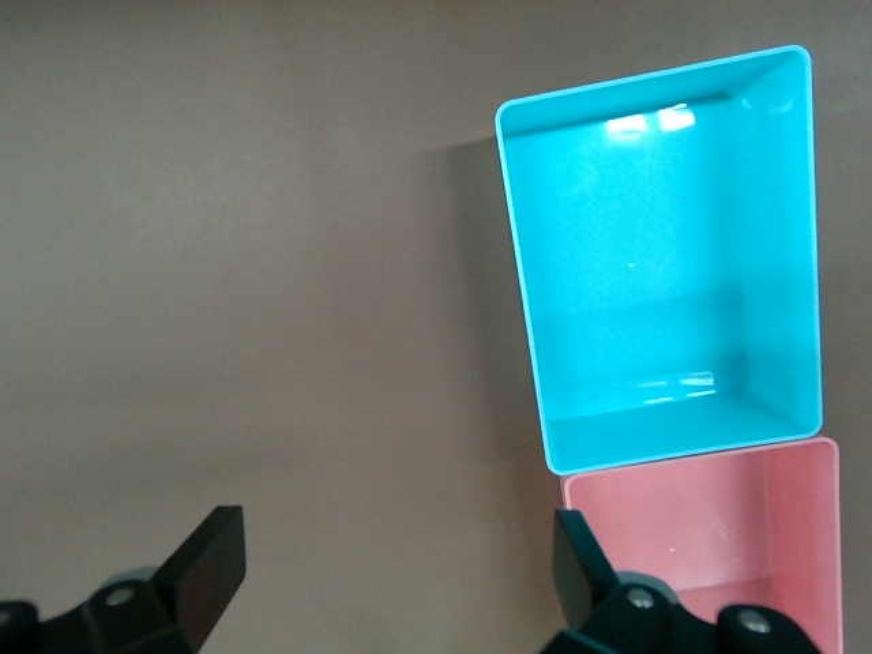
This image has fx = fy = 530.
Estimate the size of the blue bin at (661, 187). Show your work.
Physical size ≈ 32.3 cm
Edge pixels: (650, 74), (707, 451)
Size in pixels = sqrt((707 - 650)^2 + (451 - 74)^2) = 381 px
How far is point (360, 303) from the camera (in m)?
0.55
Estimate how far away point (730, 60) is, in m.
0.40
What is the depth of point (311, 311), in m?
0.55
